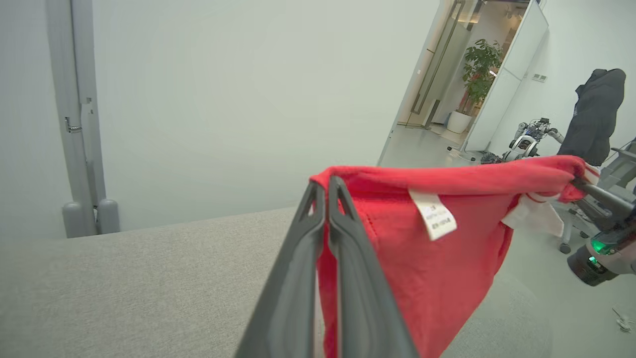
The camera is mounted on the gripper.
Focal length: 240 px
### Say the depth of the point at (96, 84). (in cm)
46.1 centimetres or so.

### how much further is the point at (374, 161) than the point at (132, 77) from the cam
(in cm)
It's 51.9 centimetres deeper.

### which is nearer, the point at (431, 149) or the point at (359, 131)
The point at (359, 131) is in front.

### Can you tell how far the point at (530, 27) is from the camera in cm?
249.0 centimetres, roughly.

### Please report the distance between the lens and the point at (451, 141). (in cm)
Roughly 368.5 centimetres.

